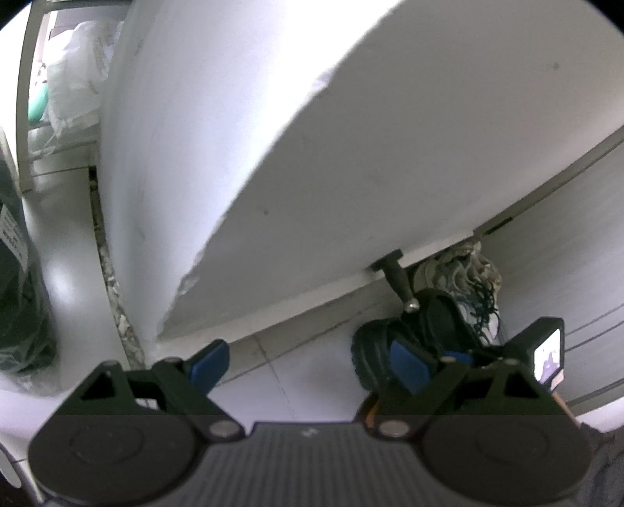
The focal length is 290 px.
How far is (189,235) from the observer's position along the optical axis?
0.095 metres

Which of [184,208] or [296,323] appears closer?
[184,208]

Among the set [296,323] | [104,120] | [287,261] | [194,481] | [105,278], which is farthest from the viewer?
[296,323]

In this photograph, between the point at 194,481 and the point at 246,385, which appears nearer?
the point at 194,481

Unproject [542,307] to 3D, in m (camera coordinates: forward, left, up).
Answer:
(0.705, -0.752, -0.108)

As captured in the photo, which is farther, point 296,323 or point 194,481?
point 296,323

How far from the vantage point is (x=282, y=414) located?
29.0cm

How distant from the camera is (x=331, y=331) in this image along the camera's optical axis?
38.6cm

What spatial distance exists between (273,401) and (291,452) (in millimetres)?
262

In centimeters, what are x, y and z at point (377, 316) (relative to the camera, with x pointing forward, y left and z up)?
(46.1, -11.0, -7.0)

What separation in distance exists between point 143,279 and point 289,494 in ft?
0.511

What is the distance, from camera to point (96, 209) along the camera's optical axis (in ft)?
0.846

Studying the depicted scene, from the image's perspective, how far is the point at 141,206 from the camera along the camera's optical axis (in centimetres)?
13.1

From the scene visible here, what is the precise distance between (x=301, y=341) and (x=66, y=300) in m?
0.274

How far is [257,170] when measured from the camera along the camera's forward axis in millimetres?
65

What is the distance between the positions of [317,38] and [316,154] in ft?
0.104

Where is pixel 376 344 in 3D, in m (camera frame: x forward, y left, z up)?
(0.345, -0.083, -0.088)

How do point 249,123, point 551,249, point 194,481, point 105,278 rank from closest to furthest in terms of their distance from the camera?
point 194,481 → point 249,123 → point 105,278 → point 551,249

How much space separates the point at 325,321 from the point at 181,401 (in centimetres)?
32.2

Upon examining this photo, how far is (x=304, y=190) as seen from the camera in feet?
0.288

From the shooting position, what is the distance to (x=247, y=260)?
0.401 feet

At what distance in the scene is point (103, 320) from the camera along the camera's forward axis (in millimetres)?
222

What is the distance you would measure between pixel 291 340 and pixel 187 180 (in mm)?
277
